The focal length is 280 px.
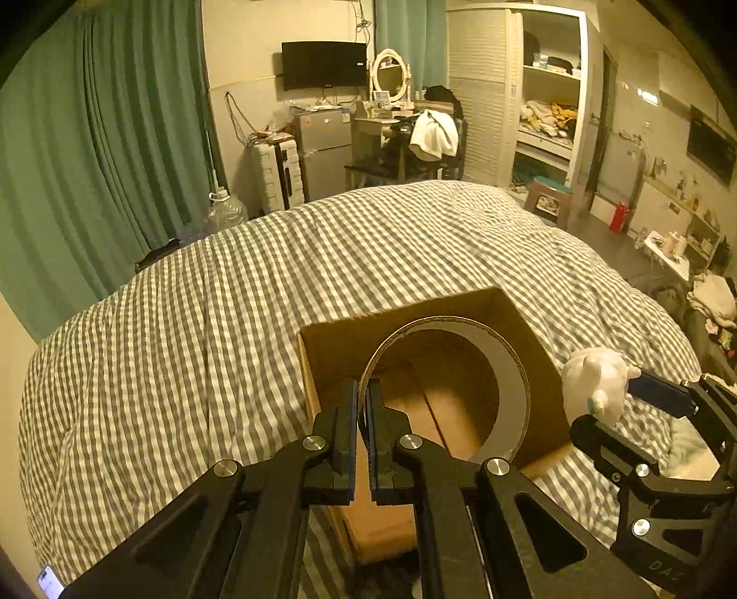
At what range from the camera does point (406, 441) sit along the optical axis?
3.08 inches

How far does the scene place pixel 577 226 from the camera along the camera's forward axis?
2063mm

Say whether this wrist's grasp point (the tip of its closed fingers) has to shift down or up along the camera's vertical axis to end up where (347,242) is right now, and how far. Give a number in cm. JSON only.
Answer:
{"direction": "up", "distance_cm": 16.5}

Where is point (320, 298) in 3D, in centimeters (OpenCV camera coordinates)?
(-5.2, -2.4, 40.7)

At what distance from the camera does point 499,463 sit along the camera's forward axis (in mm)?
66

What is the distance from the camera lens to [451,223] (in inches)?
22.79

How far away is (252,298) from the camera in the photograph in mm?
432

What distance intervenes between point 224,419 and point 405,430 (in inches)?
11.57

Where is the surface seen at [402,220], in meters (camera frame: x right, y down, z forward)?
(0.093, -0.196, 0.559)

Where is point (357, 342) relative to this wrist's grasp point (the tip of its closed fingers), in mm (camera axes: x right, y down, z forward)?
(1, -10, 134)

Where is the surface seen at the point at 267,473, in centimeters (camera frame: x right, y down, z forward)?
(-2.4, 4.2, 6.4)

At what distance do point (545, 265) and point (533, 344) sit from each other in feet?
1.233

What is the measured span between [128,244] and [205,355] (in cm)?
196.5

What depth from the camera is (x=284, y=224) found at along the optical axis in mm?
555

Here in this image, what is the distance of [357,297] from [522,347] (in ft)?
0.787

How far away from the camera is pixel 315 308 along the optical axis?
39.7 centimetres

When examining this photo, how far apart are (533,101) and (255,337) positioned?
9.916 feet

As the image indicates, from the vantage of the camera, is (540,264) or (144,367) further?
(540,264)

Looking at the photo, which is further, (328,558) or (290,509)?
(328,558)

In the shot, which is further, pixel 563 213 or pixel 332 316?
pixel 563 213

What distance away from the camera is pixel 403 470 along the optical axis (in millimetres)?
72

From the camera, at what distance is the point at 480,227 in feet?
1.962

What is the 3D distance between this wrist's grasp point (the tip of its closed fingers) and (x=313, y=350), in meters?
0.127

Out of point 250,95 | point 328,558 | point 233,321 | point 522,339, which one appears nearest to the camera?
point 328,558

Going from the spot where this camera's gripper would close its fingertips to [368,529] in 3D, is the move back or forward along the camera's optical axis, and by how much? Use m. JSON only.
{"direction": "forward", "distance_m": 0.084}

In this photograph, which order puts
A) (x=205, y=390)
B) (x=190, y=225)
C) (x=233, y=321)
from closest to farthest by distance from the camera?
1. (x=205, y=390)
2. (x=233, y=321)
3. (x=190, y=225)

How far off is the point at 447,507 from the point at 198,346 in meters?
0.409
